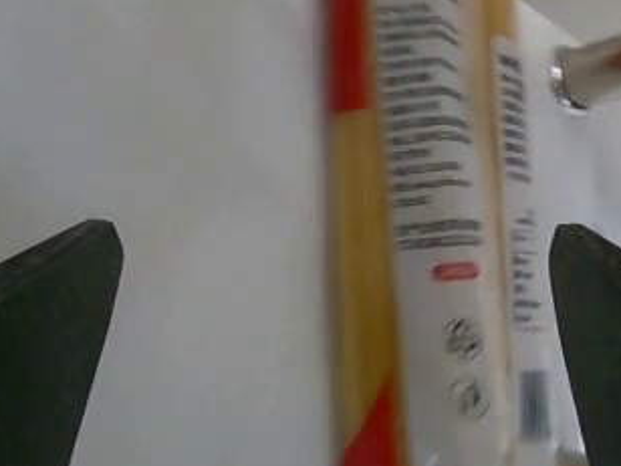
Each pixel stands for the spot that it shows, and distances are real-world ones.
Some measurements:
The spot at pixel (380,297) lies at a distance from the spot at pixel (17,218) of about 10.0 cm.
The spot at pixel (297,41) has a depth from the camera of 23.6 cm.
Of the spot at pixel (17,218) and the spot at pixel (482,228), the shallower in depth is the spot at pixel (17,218).
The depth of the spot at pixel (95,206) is 19.3 cm.
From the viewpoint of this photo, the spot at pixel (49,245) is 13.2 cm away.
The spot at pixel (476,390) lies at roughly 22.3 cm from the camera.
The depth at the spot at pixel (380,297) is 22.9 cm.
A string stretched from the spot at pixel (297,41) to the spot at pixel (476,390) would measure 11.4 cm.
